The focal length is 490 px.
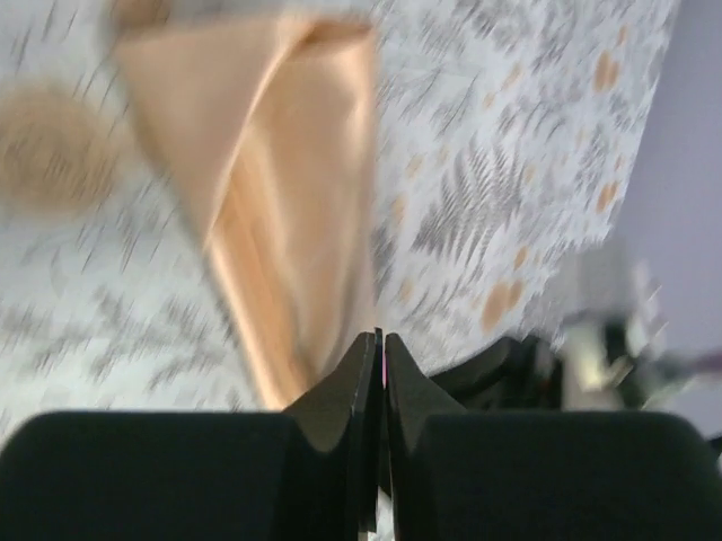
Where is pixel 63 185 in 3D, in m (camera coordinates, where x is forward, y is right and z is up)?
(0.155, -0.092, 0.026)

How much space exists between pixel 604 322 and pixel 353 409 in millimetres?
101

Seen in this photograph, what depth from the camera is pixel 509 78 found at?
13.41 inches

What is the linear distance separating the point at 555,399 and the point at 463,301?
0.194 metres

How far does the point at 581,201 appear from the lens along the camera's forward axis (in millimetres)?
541

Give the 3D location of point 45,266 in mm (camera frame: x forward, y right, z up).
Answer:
(158, -100, 1)

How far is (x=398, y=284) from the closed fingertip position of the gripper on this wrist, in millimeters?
163

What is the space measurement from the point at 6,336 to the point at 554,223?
465mm

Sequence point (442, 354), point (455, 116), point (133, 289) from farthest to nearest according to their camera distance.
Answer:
point (442, 354) → point (455, 116) → point (133, 289)

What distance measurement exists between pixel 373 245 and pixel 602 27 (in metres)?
0.349

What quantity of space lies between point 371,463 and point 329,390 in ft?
0.059

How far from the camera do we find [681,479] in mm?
30

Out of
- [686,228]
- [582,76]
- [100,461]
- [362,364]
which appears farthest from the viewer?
[686,228]

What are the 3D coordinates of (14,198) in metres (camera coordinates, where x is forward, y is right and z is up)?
(0.147, -0.102, 0.021)

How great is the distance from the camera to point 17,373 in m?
0.161

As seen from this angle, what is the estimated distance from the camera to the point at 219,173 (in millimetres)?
169

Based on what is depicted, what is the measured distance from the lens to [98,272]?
0.559 ft

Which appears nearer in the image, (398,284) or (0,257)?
(0,257)

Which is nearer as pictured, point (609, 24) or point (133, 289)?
point (133, 289)

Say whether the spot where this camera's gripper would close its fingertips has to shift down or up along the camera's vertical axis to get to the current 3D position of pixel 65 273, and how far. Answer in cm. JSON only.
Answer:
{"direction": "up", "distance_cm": 1.9}

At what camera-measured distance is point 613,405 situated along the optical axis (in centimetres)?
15.9

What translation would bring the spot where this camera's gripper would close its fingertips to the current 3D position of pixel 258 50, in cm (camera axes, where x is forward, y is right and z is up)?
(-4.2, -2.8, 6.8)

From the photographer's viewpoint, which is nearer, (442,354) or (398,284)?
(398,284)

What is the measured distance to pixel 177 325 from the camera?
0.199 m

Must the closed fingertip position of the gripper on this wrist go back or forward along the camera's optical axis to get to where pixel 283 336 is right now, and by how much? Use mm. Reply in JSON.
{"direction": "forward", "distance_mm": 81}

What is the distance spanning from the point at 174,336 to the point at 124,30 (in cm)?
11.1

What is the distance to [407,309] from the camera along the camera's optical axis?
12.87 inches
